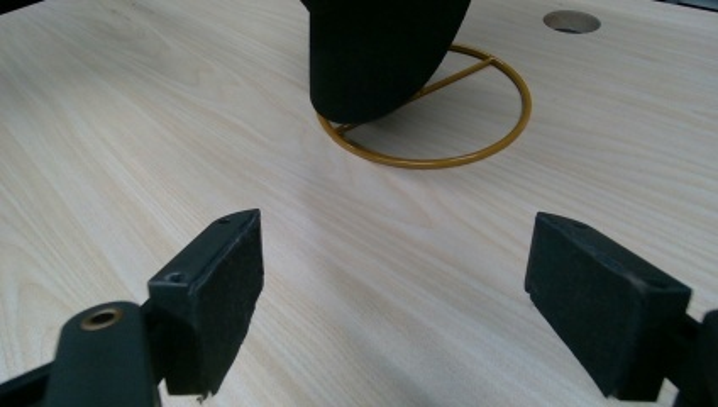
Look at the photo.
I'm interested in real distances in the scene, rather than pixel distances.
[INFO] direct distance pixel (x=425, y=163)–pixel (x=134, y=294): 17.8 centimetres
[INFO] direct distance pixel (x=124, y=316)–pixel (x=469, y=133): 23.2 centimetres
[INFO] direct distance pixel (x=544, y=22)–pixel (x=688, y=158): 18.6 centimetres
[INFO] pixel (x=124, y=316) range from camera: 6.1 centimetres
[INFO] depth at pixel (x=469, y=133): 25.1 centimetres
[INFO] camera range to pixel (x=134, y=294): 18.8 centimetres
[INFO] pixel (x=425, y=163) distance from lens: 23.1 centimetres
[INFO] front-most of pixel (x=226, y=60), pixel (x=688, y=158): pixel (x=688, y=158)
